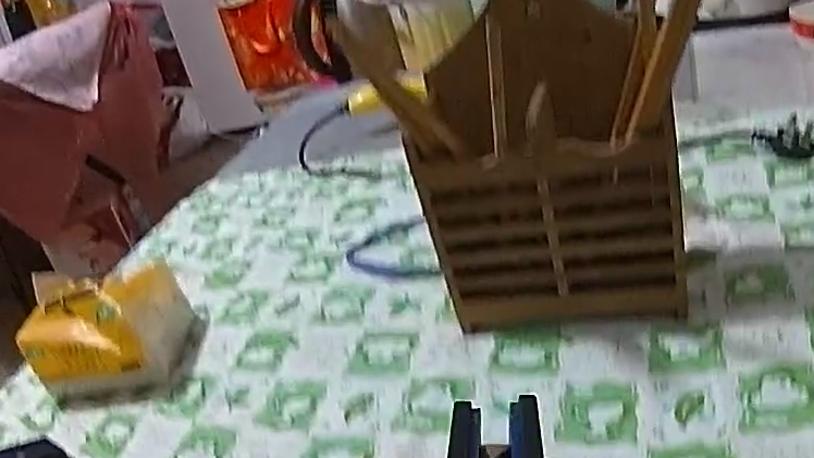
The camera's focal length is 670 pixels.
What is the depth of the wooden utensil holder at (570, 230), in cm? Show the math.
Real size: about 14.0 cm
Edge pixels: (434, 242), (681, 211)
Apparent size = sqrt((681 - 434)^2 + (242 - 211)^2) = 249 px
Distance from the camera = focal length * real size / apparent size = 670 * 14.0 / 249 = 37.7 cm
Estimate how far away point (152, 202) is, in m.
2.045
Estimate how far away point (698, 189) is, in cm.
49.8
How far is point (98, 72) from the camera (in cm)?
161.3
